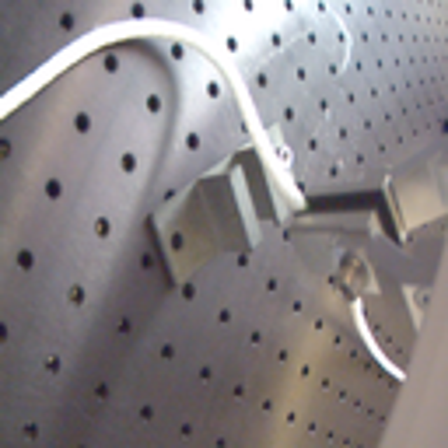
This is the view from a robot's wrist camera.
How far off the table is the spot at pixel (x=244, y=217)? Approximately 30 millimeters
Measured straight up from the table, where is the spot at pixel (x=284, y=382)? Approximately 0 millimeters
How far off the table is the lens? Approximately 154 millimeters
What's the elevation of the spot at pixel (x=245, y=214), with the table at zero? Approximately 30 millimeters
